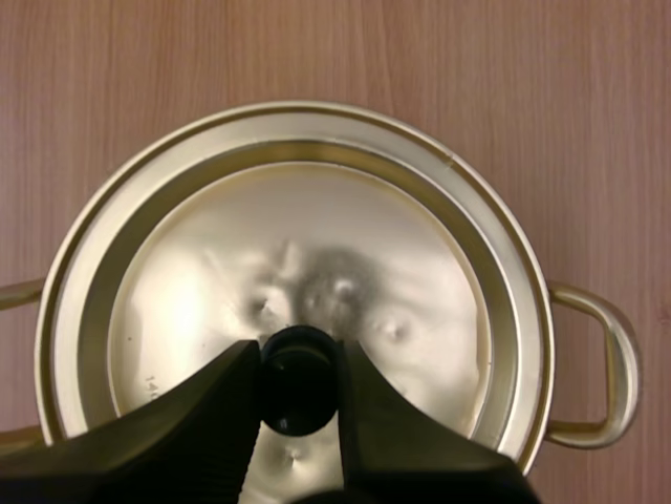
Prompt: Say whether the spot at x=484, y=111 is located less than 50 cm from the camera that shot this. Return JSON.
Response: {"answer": true}

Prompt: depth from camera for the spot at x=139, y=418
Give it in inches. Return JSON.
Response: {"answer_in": 2.9}

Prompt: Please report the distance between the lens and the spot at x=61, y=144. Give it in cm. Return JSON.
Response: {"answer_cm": 20.3}

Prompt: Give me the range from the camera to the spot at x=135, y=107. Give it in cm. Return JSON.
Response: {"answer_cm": 20.4}

